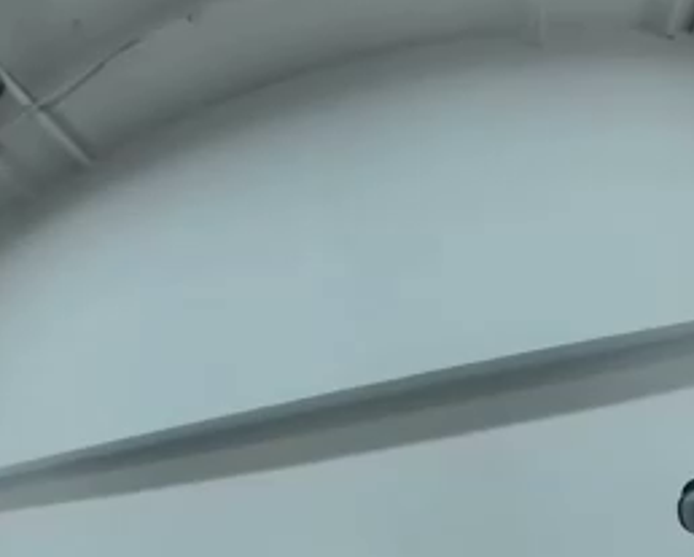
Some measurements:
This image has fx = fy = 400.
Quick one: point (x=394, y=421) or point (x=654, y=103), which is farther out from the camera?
Point (x=654, y=103)
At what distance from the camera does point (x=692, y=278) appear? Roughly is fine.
41 inches
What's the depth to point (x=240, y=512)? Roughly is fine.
43 inches
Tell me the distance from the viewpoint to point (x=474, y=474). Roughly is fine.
40 inches
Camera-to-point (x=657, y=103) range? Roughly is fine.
59 inches
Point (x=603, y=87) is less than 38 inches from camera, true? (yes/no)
No
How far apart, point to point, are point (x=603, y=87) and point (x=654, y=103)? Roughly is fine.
9 inches
